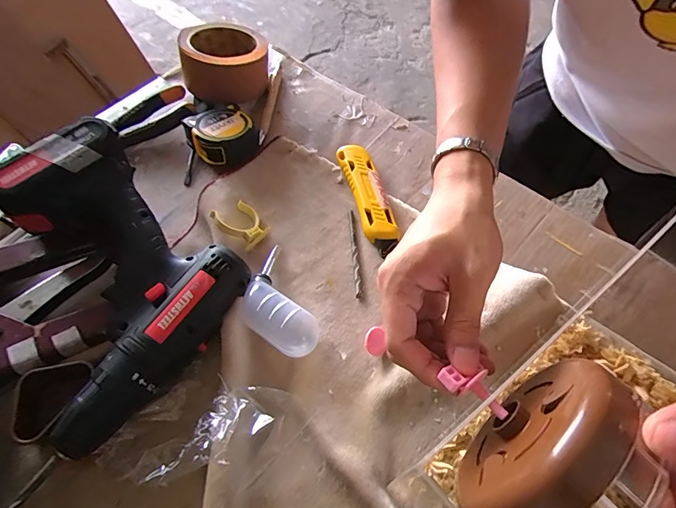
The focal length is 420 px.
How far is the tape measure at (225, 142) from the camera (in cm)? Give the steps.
Edge pixels: (194, 152), (258, 128)
Physical span ≈ 7.5 cm
Apparent span = √((258 - 194)² + (152 - 128)²) = 68 px
Depth = focal length · physical span / apparent span = 420 · 7.5 / 68 = 46.3 cm
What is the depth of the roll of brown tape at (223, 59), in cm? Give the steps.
Edge pixels: (180, 63), (268, 63)
Physical span ≈ 10.5 cm
Apparent span = 268 - 180 = 88 px
Depth = focal length · physical span / apparent span = 420 · 10.5 / 88 = 50.1 cm
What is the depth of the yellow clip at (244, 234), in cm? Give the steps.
Edge pixels: (212, 210), (251, 249)
Physical span ≈ 5.3 cm
Apparent span = √((251 - 212)² + (249 - 210)²) = 55 px
Depth = focal length · physical span / apparent span = 420 · 5.3 / 55 = 40.5 cm
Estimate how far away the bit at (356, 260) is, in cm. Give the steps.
Edge pixels: (350, 210), (360, 300)
Physical span ≈ 8.6 cm
Apparent span = √((360 - 350)² + (300 - 210)²) = 91 px
Depth = focal length · physical span / apparent span = 420 · 8.6 / 91 = 39.7 cm
